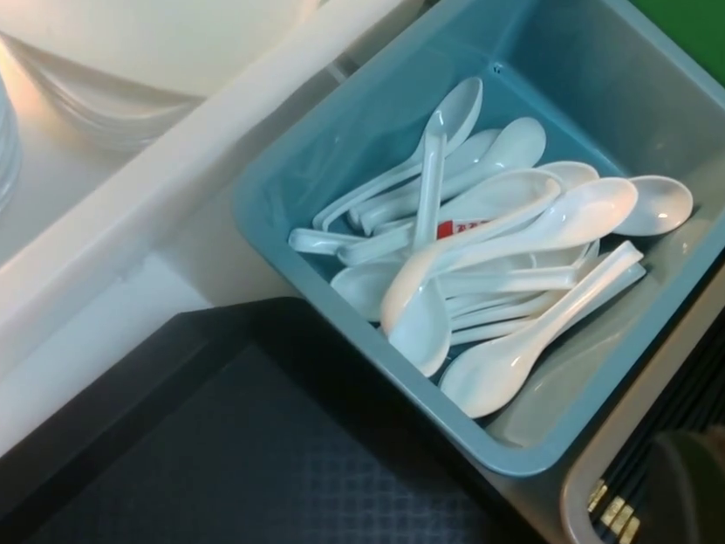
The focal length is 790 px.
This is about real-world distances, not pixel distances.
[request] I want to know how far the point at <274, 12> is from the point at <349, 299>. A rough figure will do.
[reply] 7 inches
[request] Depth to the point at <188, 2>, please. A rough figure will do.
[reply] 20 inches
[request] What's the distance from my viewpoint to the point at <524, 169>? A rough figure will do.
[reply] 20 inches
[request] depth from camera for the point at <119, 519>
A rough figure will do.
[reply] 17 inches
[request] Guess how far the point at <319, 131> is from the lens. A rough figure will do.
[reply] 18 inches
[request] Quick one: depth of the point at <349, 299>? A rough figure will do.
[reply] 19 inches
